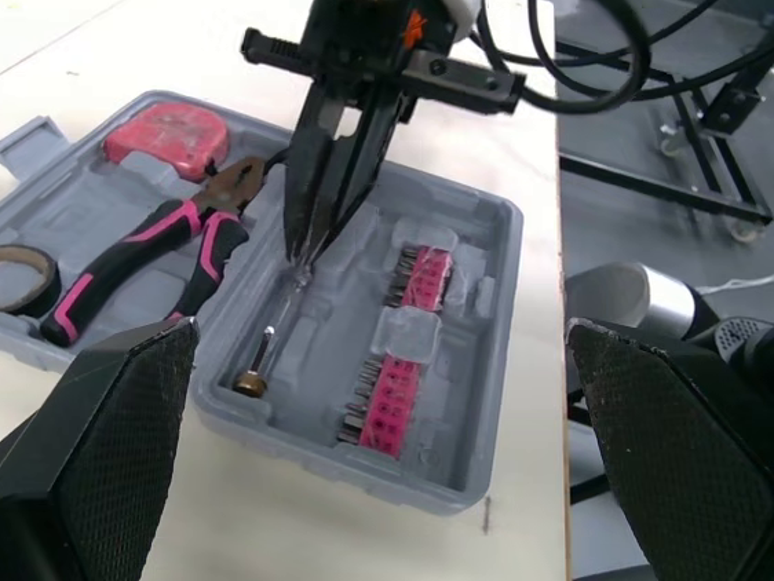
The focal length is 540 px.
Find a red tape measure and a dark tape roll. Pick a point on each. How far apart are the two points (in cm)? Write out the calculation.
Red tape measure: at (165, 138), depth ≈ 31.6 cm
Dark tape roll: at (4, 278), depth ≈ 23.4 cm
Gap across the image ≈ 9.6 cm
Depth gap = 31.6 − 23.4 = 8.2 cm
Total distance = √(gap across the image² + depth gap²) = √(9.6² + 8.2²) = 12.6 cm
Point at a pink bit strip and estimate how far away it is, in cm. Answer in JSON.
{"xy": [390, 408], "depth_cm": 21.6}
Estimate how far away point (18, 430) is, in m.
0.062
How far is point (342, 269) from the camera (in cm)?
27.0
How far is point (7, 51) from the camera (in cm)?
39.4
